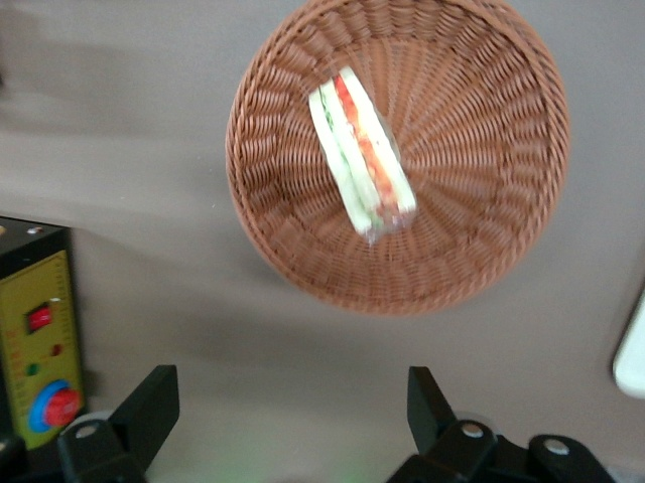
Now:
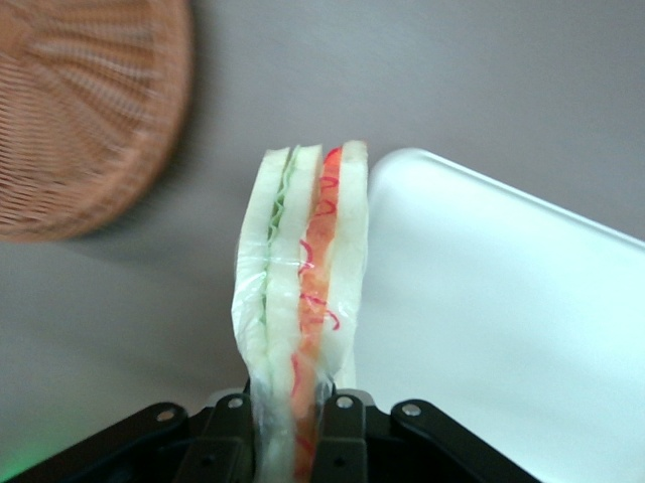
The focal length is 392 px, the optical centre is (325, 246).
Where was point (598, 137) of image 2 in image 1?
out of view
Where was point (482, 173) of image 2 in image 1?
out of view
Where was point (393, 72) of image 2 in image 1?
out of view
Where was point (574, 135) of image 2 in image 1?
out of view
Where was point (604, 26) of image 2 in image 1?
out of view
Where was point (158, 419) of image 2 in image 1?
on the gripper
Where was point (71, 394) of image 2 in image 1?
hidden
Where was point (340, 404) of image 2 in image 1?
on the gripper
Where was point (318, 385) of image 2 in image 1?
moved
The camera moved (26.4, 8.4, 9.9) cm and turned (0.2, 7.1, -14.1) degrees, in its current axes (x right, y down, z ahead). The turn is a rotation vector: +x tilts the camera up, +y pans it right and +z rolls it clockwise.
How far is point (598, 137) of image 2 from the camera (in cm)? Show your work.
Match in image 1: out of view, so can't triangulate
Depth ≈ 29.6 cm
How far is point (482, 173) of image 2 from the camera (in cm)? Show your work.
Match in image 1: out of view, so can't triangulate
Depth ≈ 30.9 cm
